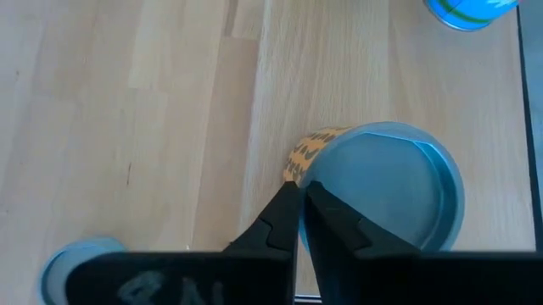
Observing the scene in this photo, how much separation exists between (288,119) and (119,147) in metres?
0.212

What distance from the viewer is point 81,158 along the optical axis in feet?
0.931

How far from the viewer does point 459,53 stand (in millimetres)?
198

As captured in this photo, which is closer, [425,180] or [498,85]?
[425,180]

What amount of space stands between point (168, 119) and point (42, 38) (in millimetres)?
165

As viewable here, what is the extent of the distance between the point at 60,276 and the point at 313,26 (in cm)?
29.5

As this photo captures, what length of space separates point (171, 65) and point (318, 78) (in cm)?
20.8

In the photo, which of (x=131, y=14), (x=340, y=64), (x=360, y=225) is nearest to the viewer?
(x=360, y=225)

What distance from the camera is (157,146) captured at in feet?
0.977

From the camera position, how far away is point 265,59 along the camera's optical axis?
174 mm

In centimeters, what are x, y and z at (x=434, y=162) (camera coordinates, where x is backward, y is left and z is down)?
(-12.8, -7.7, 0.6)

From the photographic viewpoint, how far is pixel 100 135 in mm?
291

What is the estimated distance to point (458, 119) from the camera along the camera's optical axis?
18.7 cm

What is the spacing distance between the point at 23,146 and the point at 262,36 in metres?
0.276

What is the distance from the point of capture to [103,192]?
281mm

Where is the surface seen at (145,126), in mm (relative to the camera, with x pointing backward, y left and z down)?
(-299, 137, -26)

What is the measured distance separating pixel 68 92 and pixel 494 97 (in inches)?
15.48

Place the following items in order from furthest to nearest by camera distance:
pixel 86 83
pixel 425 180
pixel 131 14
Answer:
pixel 131 14, pixel 86 83, pixel 425 180

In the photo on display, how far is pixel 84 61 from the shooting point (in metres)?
0.302

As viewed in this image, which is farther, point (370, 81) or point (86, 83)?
point (86, 83)

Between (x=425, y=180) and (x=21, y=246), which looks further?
(x=21, y=246)

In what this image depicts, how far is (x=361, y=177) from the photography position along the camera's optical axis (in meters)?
0.124

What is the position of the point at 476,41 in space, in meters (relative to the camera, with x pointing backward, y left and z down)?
(-0.202, -0.154, -0.081)
